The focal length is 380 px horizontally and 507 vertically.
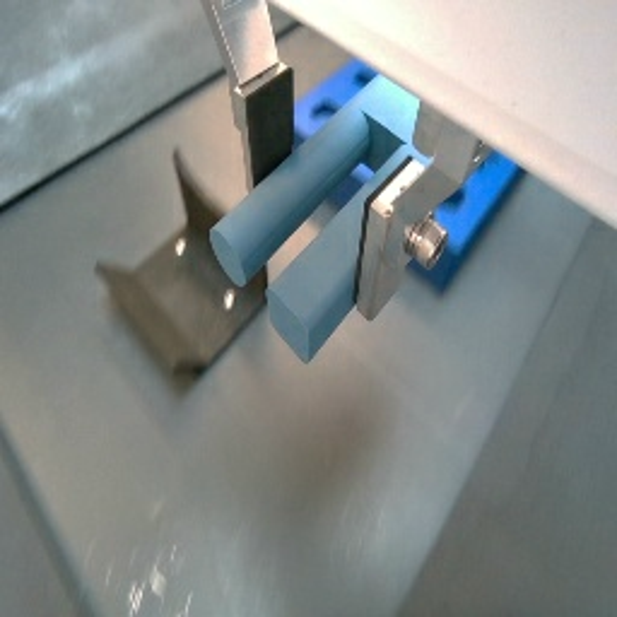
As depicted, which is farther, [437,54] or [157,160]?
[157,160]

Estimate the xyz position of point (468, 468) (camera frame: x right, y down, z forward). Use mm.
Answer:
(134, 96, 298)

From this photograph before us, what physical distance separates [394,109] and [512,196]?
14.17 inches

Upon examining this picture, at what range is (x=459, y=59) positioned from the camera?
67 millimetres

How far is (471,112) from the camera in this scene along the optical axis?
0.223 ft

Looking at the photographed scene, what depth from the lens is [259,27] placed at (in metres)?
0.13

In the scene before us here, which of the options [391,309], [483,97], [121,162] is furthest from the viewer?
[121,162]

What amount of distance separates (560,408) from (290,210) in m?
0.25

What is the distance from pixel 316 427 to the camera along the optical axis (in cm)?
31.2

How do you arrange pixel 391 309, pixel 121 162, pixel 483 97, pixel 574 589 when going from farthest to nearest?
1. pixel 121 162
2. pixel 391 309
3. pixel 574 589
4. pixel 483 97

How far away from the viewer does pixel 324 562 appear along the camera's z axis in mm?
266

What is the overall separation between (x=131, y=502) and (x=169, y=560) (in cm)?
4.6

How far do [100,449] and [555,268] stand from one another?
0.46 m

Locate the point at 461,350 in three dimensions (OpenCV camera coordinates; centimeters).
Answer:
(14.9, 2.9, 34.7)

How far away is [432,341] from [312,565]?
0.18 m

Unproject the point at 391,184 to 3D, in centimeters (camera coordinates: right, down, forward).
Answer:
(2.5, -2.6, 10.5)

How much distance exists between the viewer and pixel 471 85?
0.07 meters

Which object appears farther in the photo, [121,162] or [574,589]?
[121,162]

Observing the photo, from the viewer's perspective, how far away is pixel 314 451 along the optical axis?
30.3 cm

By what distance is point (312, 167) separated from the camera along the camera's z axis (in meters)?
0.15

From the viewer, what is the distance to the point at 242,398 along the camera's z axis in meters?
0.32

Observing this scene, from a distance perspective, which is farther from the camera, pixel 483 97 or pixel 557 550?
pixel 557 550

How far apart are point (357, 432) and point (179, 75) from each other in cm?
44.3
